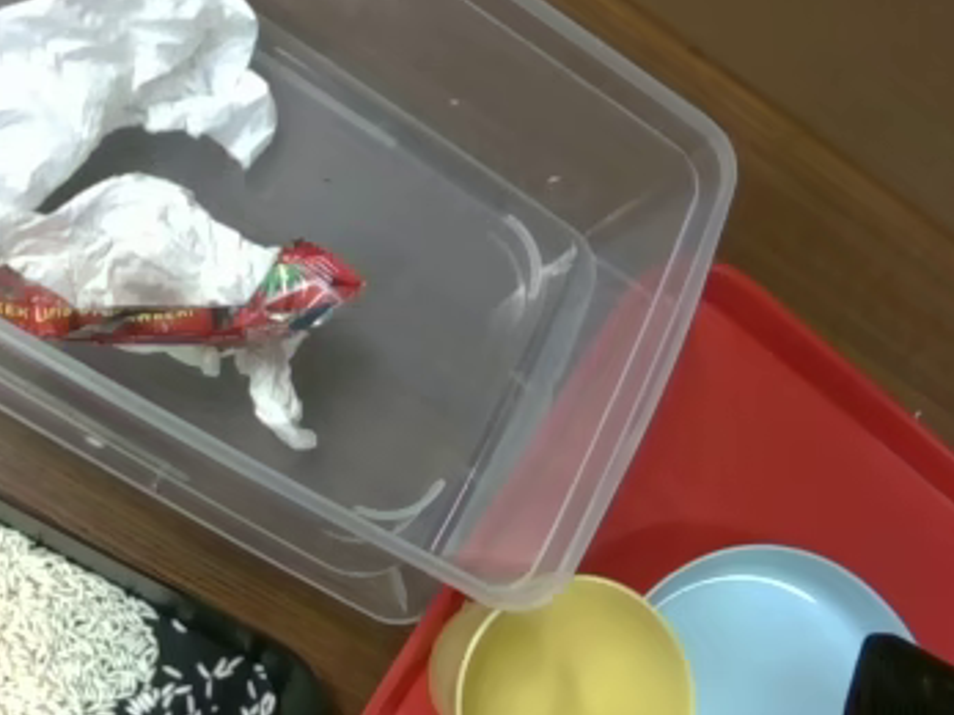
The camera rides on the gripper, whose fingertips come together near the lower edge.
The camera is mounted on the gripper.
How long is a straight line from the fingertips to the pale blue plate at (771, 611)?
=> About 0.345 meters
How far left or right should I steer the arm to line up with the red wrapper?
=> Left 0.039 meters
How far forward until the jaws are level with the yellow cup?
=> About 0.151 meters
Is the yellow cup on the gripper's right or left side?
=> Right
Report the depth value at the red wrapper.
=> About 0.302 meters
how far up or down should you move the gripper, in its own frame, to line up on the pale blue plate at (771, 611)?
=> Down 0.199 meters
